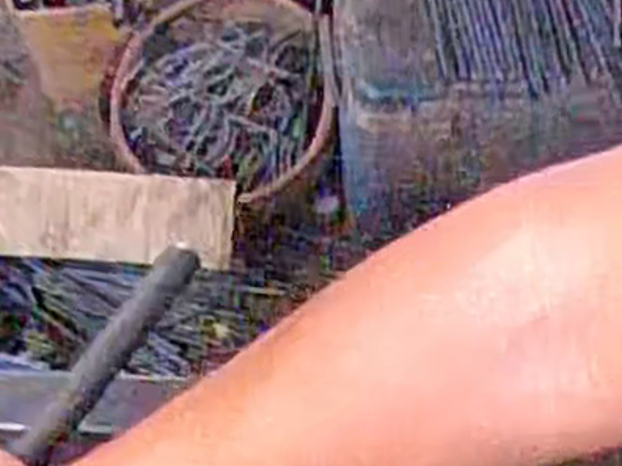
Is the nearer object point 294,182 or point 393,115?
point 393,115

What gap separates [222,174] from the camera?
1567 millimetres

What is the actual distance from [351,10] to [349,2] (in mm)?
14

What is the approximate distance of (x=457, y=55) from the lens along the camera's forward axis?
1.32 metres

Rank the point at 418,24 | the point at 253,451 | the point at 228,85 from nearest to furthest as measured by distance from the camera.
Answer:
the point at 253,451 < the point at 418,24 < the point at 228,85

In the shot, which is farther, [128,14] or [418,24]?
[128,14]

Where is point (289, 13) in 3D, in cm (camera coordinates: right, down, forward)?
(-3.0, -32.1, 163.7)

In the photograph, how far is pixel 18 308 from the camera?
1.53 metres

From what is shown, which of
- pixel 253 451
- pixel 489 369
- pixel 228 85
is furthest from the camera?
pixel 228 85

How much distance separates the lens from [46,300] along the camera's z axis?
60.43 inches

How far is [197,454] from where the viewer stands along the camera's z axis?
0.37 meters

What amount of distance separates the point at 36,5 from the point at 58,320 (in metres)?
0.46

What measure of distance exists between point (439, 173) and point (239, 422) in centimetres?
119.6

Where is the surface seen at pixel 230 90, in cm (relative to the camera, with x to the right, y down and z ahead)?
(-10.9, -19.4, 152.8)

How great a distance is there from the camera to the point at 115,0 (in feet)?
5.35

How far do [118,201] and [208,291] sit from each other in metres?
0.17

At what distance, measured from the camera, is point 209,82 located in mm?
1543

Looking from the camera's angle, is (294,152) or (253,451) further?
(294,152)

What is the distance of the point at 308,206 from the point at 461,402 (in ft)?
4.04

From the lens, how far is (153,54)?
5.257 ft

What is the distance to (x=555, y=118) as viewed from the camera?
1.40 meters

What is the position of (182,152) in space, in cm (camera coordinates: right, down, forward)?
(-17.7, -11.2, 157.4)

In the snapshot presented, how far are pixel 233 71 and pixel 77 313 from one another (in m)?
0.39
